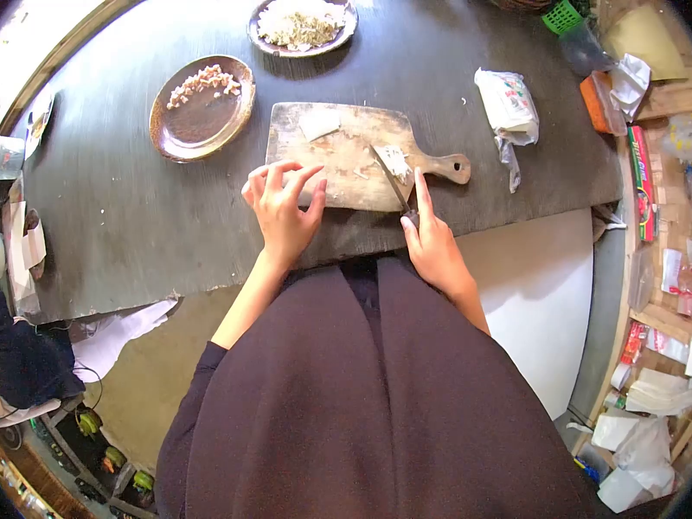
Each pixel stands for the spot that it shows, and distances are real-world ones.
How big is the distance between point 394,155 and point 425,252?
6.13 inches

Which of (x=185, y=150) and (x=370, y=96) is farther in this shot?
(x=370, y=96)

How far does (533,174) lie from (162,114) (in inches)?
26.99

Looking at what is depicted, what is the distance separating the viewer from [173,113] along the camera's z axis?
33.5cm

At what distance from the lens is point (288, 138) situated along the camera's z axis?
1.174 feet

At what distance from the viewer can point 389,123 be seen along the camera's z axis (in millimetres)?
363

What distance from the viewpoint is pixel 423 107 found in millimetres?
377

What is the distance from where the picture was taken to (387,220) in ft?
1.327

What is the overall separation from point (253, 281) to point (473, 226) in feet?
1.169

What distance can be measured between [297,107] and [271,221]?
0.184 m

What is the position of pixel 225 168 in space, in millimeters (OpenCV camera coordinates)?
(-188, -141, 370)

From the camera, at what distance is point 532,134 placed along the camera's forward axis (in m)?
0.371

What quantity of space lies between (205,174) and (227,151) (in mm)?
50

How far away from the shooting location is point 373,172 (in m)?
0.375

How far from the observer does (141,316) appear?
908 mm

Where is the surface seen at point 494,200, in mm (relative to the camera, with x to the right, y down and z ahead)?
(258, -102, 408)

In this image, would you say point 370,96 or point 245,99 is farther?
point 370,96

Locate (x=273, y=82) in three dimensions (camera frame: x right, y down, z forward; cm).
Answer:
(-11.8, -28.8, 35.4)

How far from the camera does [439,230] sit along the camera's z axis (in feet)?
1.066

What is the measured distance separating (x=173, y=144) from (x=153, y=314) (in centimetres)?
109.1
